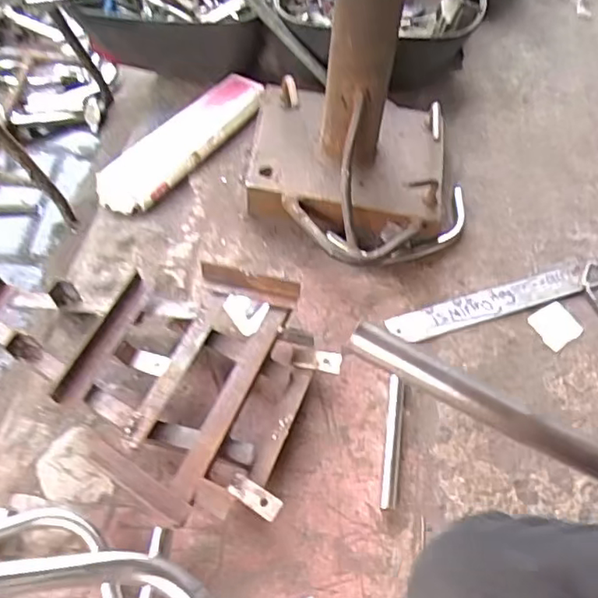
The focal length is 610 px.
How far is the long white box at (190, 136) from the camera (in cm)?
99.7
